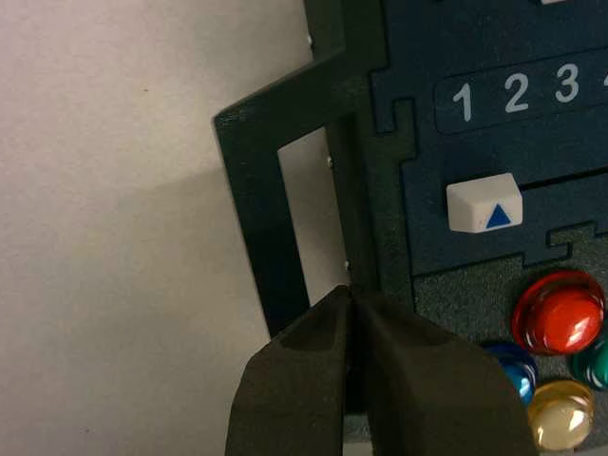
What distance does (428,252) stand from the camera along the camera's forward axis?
12.8cm

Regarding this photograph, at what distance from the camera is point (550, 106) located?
0.376 feet

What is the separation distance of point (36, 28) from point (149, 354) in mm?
166

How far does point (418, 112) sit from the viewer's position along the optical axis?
112mm

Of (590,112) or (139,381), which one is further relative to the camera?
(139,381)

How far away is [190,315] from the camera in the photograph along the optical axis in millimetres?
226

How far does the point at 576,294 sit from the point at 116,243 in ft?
0.654

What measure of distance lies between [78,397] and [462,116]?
24.8 cm

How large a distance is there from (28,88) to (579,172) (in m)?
0.218

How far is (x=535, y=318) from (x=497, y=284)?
18 millimetres

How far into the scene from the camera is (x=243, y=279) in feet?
0.727

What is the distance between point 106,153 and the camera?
194mm

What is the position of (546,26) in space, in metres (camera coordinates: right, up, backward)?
(0.065, 0.054, -0.107)

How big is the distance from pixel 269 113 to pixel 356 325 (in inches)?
2.60

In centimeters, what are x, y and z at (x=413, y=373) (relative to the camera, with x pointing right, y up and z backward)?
(2.1, -2.8, -7.7)

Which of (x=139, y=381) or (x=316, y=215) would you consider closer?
(x=316, y=215)

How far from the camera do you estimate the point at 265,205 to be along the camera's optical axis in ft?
0.386

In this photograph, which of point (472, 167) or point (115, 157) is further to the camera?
point (115, 157)

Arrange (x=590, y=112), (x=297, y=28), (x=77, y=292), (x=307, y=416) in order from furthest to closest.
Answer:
(x=77, y=292) → (x=297, y=28) → (x=590, y=112) → (x=307, y=416)

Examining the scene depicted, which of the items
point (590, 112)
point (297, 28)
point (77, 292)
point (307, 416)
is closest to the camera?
point (307, 416)

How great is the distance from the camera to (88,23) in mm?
176

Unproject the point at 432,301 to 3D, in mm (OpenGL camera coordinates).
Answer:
(43, -24, -135)

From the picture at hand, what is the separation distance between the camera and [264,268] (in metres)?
0.125
